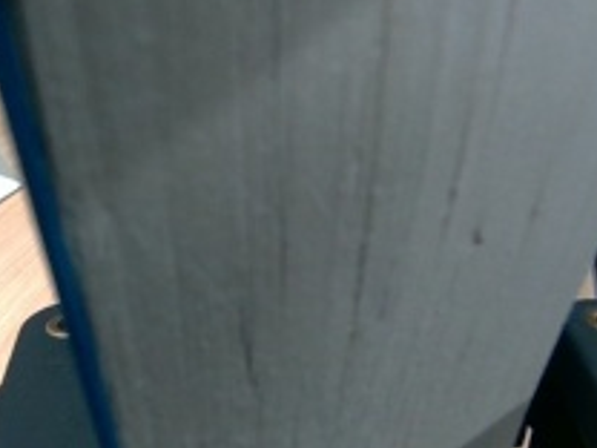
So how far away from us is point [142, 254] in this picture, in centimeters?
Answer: approximately 3.9 centimeters
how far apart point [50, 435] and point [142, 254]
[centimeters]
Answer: approximately 3.1 centimeters
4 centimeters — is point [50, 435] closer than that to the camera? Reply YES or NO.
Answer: NO
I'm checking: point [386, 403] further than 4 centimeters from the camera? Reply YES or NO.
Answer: YES
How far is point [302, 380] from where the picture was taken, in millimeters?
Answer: approximately 51 millimeters
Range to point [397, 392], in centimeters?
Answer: approximately 5.8 centimeters
